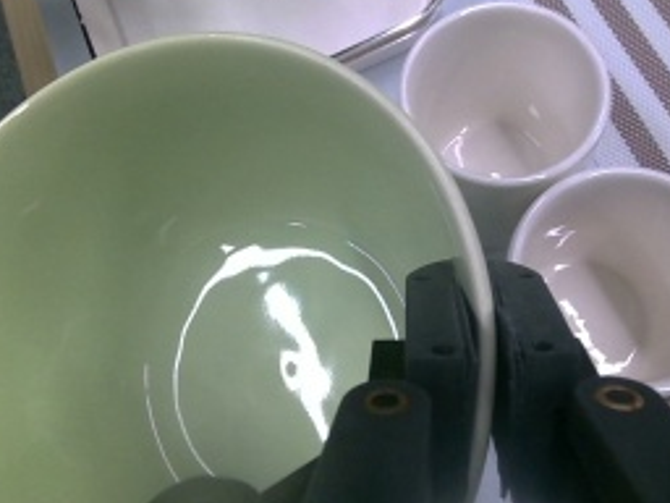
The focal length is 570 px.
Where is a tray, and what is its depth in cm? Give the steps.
Pixel: (349, 6)
Edges: (79, 14), (430, 14)
Apparent span = 430 − 79 = 351 px
True span ≈ 16.3 cm
Depth = focal length × true span ÷ apparent span = 570 × 16.3 ÷ 351 = 26.5 cm
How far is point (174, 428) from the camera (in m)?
0.155
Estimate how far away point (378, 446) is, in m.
0.061
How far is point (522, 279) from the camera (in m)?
0.097
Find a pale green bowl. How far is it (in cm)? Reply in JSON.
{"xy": [179, 229], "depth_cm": 14.8}
